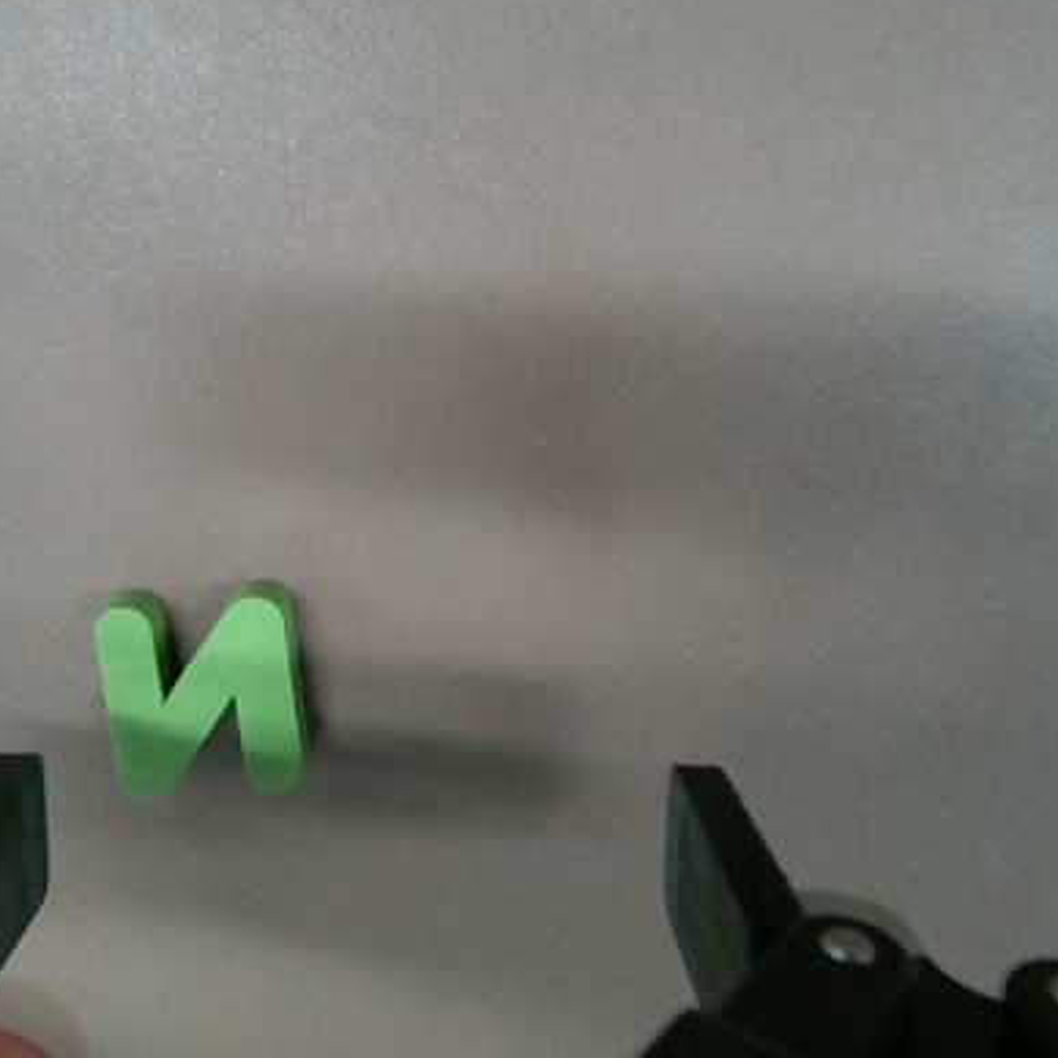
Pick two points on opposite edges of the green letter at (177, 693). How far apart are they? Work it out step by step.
Actual size: about 3.1 cm
Edge pixels: (106, 699), (300, 684)
Apparent size = sqrt((300 - 106)^2 + (699 - 684)^2) = 195 px
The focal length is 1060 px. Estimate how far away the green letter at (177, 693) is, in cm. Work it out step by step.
Distance = focal length * actual size / apparent size = 1060 * 3.1 / 195 = 16.9 cm
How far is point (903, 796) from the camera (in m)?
0.169
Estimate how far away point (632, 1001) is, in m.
0.177
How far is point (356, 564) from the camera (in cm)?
16.7
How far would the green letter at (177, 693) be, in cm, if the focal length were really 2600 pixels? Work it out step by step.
Distance = focal length * actual size / apparent size = 2600 * 3.1 / 195 = 41.3 cm
